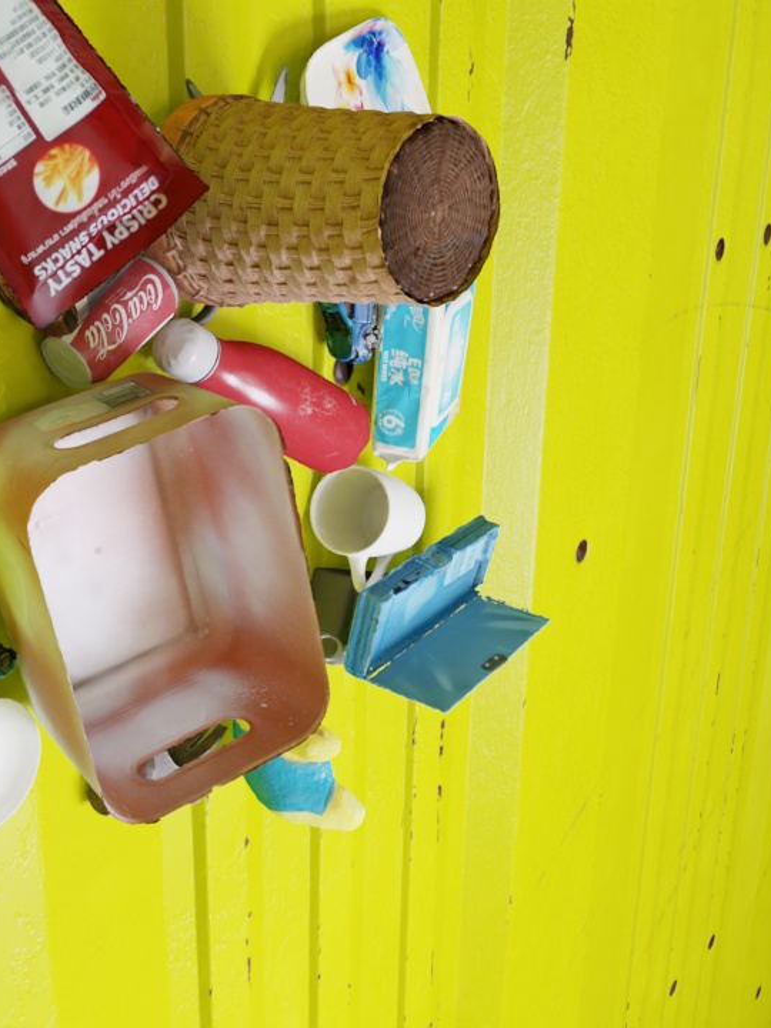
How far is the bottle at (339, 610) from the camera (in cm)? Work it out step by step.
Edge pixels: (322, 567), (340, 664)
Real span across the view ≈ 9.6 cm
Span in pixels = sqrt((340 - 322)^2 + (664 - 567)^2) = 99 px
Focal length ≈ 1310 px
Depth = focal length * real span / span in pixels = 1310 * 9.6 / 99 = 127.0 cm
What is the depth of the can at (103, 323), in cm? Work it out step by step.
Edge pixels: (55, 376), (169, 274)
Real span across the view ≈ 10.7 cm
Span in pixels = sqrt((169 - 55)^2 + (376 - 274)^2) = 153 px
Depth = focal length * real span / span in pixels = 1310 * 10.7 / 153 = 91.6 cm
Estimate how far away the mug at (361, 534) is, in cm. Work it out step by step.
Edge pixels: (321, 478), (388, 567)
Real span across the view ≈ 10.2 cm
Span in pixels = sqrt((388 - 321)^2 + (567 - 478)^2) = 111 px
Depth = focal length * real span / span in pixels = 1310 * 10.2 / 111 = 120.4 cm
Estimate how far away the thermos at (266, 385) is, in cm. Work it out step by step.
Edge pixels: (167, 322), (361, 454)
Real span across the view ≈ 18.7 cm
Span in pixels = sqrt((361 - 167)^2 + (454 - 322)^2) = 235 px
Depth = focal length * real span / span in pixels = 1310 * 18.7 / 235 = 104.2 cm
